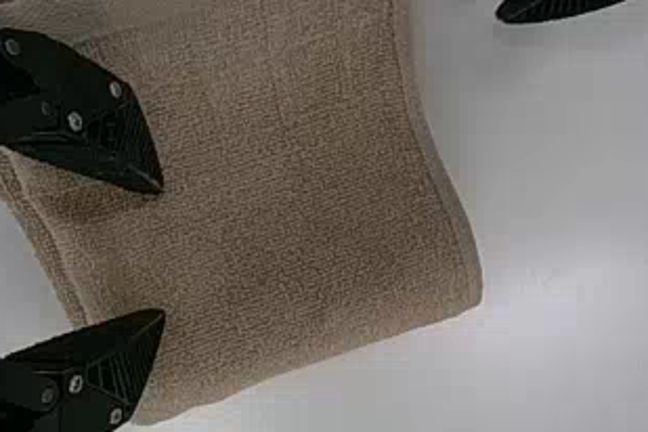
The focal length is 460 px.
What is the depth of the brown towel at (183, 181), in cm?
20.8
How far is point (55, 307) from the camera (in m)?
0.233
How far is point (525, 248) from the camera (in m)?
0.288
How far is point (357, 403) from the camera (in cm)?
28.9
